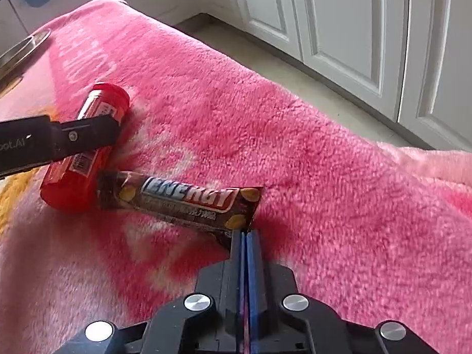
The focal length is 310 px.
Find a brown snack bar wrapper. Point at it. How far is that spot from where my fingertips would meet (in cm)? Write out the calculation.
Where the fingertips would meet: pixel (247, 249), depth ≈ 12.9 cm
Brown snack bar wrapper: pixel (206, 209), depth ≈ 13.0 cm
Ahead = object depth - fingertip depth = 13.0 - 12.9 = 0.1 cm
Right of the fingertips ≈ -1.7 cm
Down from the fingertips ≈ -1.7 cm
Straight-line distance = √(ahead² + right² + down²) = √(0.1² + (-1.7)² + (-1.7)²) = 2.4 cm
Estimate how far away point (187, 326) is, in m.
0.070
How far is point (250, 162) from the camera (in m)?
0.155
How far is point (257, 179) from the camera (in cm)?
14.7
